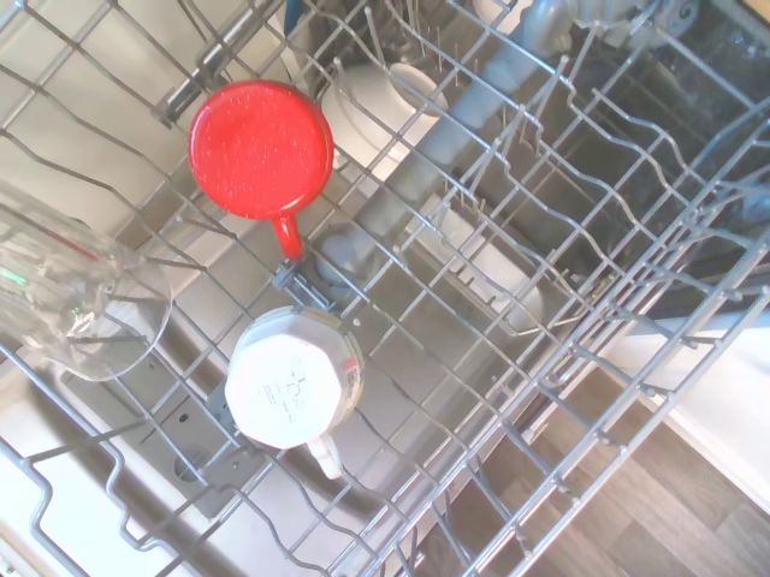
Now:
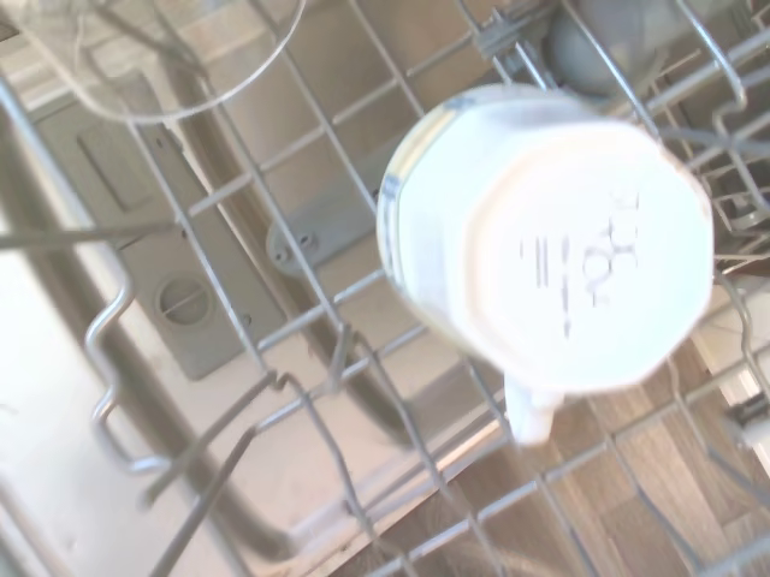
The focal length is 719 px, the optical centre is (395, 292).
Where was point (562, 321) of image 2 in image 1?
[287, 416]
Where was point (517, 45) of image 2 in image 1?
[295, 277]
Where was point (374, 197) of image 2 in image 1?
hidden
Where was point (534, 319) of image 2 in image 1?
[275, 418]
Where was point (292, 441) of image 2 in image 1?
[291, 543]
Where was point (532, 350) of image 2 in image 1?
[278, 432]
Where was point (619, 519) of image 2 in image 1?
[622, 550]
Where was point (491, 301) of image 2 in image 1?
[253, 416]
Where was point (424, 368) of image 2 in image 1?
[377, 464]
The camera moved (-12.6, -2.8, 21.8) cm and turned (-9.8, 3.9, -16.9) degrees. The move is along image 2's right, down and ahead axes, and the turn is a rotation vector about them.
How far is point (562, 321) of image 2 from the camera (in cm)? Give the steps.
In image 1: (287, 416)
Lens distortion: small
Corrected for the turn = (287, 416) rotated by (9.8, -3.9, 16.9) degrees = (225, 250)
Parallax in x = 225 - 562 = -337 px
Pixels from centre = 225 - 395 = -170 px
Depth = (focal length * move right - pixels from centre * move ahead) / parallax = (719 * (-12.6) - (-170) * 21.8) / (-337) = (-9059.4 - (-3706)) / (-337) = -5353.4 / (-337) = 15.9 cm
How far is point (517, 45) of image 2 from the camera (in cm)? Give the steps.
In image 1: (295, 277)
Lens distortion: small
Corrected for the turn = (295, 277) rotated by (9.8, -3.9, 16.9) degrees = (270, 116)
Parallax in x = 270 - 517 = -247 px
Pixels from centre = 270 - 395 = -125 px
Depth = (focal length * move right - pixels from centre * move ahead) / parallax = (719 * (-12.6) - (-125) * 21.8) / (-247) = (-9059.4 - (-2725)) / (-247) = -6334.4 / (-247) = 25.6 cm
